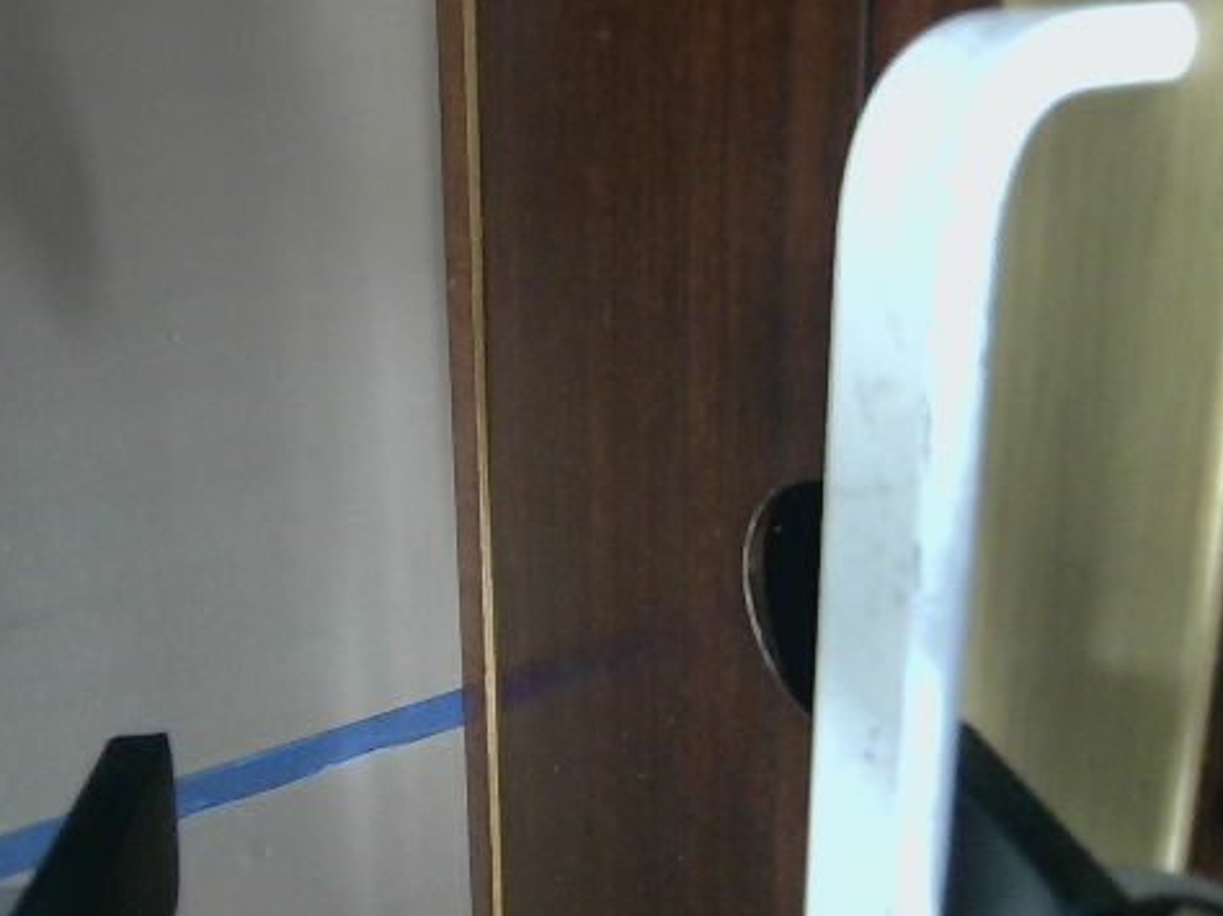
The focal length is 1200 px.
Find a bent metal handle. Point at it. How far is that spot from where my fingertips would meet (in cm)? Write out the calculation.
Where the fingertips would meet: at (530, 754), depth ≈ 16.0 cm
Bent metal handle: at (950, 119), depth ≈ 11.4 cm
Ahead = object depth − fingertip depth = 11.4 − 16.0 = -4.6 cm
Right of the fingertips ≈ 3.6 cm
Down from the fingertips ≈ -7.7 cm
Straight-line distance = √(ahead² + right² + down²) = √((-4.6)² + 3.6² + (-7.7)²) = 9.7 cm
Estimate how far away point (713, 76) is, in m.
0.184
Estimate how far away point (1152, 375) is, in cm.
12.5
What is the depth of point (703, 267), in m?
0.191
